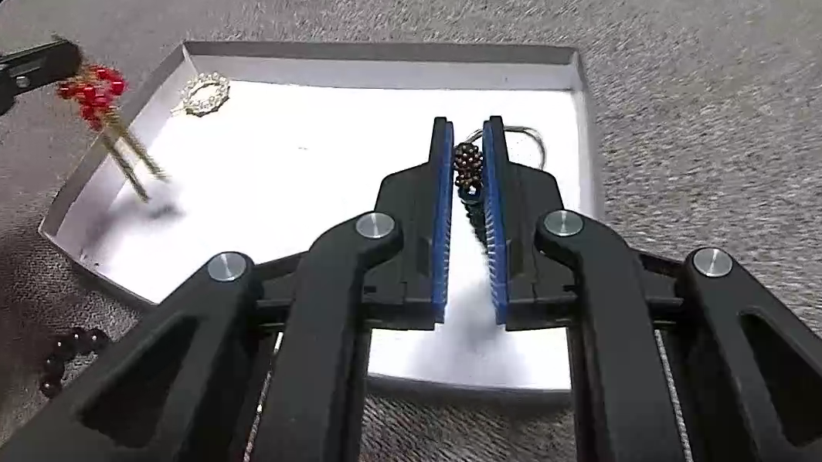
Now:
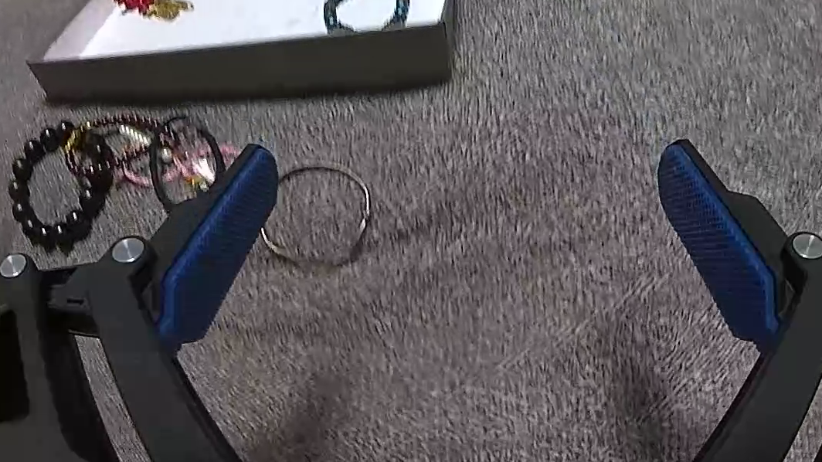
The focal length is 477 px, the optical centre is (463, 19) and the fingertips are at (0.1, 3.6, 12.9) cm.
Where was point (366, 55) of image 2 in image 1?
[481, 398]
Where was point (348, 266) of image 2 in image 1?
out of view
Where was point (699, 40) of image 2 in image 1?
out of view
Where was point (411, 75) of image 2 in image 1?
[529, 402]
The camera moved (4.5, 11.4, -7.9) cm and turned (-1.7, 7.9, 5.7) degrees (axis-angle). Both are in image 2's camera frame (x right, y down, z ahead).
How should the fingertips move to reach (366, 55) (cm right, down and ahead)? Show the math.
Match in image 1: (481, 398)
Lens distortion: too large to triangulate
Estimated depth ≈ 21.5 cm
Right of the camera = (x - centre x) · depth / focal length = (366 - 463) · 21.5 / 477 = -4.4 cm
Down from the camera = (y - centre y) · depth / focal length = (55 - 19) · 21.5 / 477 = 1.6 cm
Offset = (right, down, depth) - fingertips = (-4.4, 1.6, 21.5) - (0.1, 3.6, 12.9) = (-4.5, -2.0, 8.6) cm
Would closing now pinch that exact spot? no
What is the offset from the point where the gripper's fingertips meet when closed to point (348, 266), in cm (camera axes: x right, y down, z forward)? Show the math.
Match in image 1: out of view, so can't triangulate
Estimated depth ≈ 16.7 cm
Right of the camera ≈ -4.6 cm
Down from the camera ≈ 9.8 cm
Offset = (right, down, depth) - fingertips = (-4.6, 9.8, 16.7) - (0.1, 3.6, 12.9) = (-4.7, 6.2, 3.8) cm
Would closing now pinch that exact spot? no
